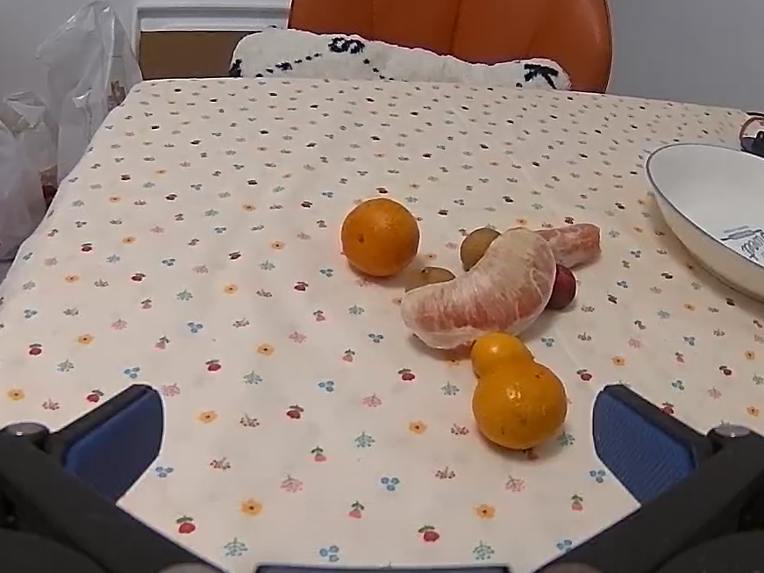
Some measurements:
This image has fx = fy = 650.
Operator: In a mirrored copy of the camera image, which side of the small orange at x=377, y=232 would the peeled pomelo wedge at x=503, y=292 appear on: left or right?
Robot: left
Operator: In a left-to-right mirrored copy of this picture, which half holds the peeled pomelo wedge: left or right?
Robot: left
